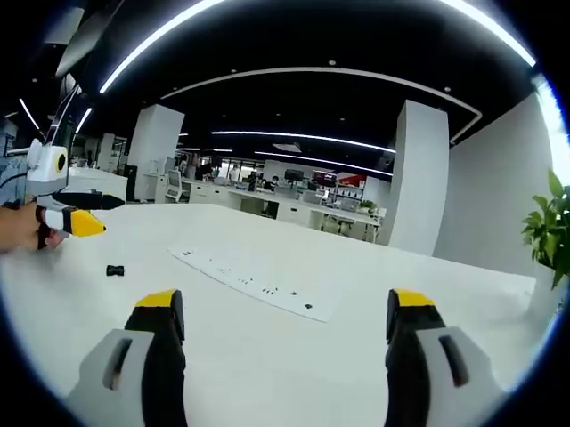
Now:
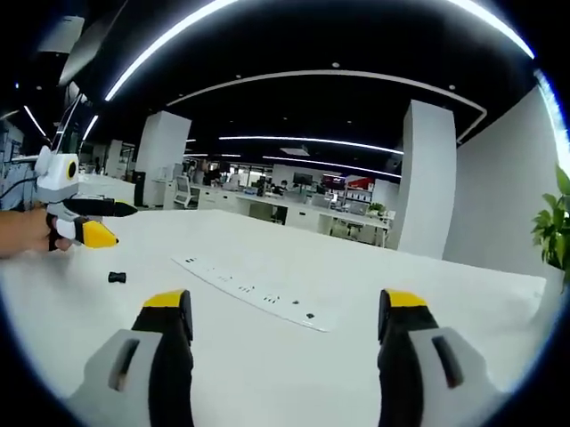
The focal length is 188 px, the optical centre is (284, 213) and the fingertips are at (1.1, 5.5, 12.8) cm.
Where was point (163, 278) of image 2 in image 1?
[161, 271]
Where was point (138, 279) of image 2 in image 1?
[136, 272]
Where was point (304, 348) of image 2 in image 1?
[303, 337]
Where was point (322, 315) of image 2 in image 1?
[320, 305]
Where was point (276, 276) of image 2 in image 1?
[272, 268]
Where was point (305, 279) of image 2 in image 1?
[300, 272]
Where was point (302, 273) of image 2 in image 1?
[297, 266]
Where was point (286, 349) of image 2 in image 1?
[286, 338]
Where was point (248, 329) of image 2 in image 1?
[248, 320]
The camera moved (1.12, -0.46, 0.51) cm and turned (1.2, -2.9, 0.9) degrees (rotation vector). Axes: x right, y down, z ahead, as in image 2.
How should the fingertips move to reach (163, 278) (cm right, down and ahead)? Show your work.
In image 1: (161, 271)
Lens distortion: too large to triangulate
Depth by eye ≈ 22.2 cm
Right of the camera ≈ -17.8 cm
Down from the camera ≈ 9.7 cm
From the fingertips = (right, down, depth) − fingertips = (-17.8, 9.7, 22.2) − (1.1, 5.5, 12.8) = (-18.9, 4.2, 9.4) cm
Between the fingers? no
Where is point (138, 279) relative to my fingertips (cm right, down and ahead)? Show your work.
In image 1: (136, 272)
Lens distortion: too large to triangulate
Depth by eye ≈ 19.6 cm
Right of the camera ≈ -20.9 cm
Down from the camera ≈ 9.6 cm
From the fingertips = (right, down, depth) − fingertips = (-20.9, 9.6, 19.6) − (1.1, 5.5, 12.8) = (-22.0, 4.1, 6.8) cm
Between the fingers? no
